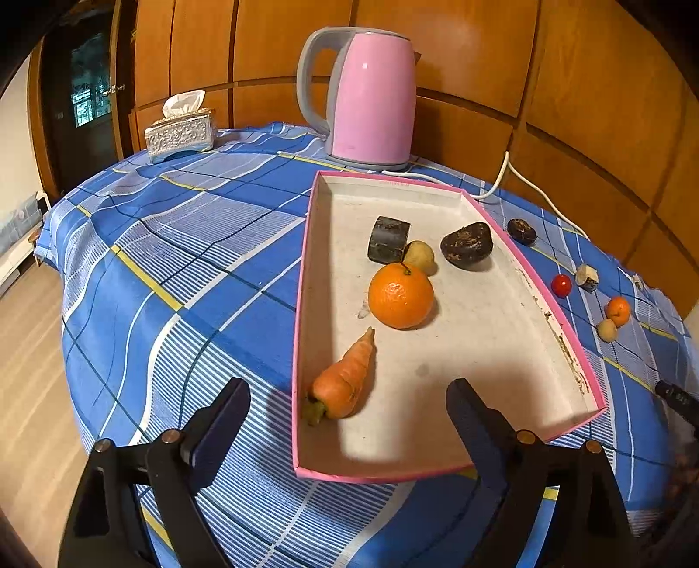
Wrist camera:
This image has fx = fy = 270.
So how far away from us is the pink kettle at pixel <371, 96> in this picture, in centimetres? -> Approximately 30.0 cm.
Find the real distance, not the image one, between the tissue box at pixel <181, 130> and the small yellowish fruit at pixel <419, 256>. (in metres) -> 0.599 m
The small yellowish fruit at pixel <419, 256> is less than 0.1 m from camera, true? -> no
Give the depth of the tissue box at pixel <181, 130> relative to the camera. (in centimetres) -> The depth is 42.0 cm.
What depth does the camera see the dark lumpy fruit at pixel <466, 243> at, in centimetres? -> That's 20.8 cm.
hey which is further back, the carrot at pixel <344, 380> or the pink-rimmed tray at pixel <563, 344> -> The pink-rimmed tray is further away.
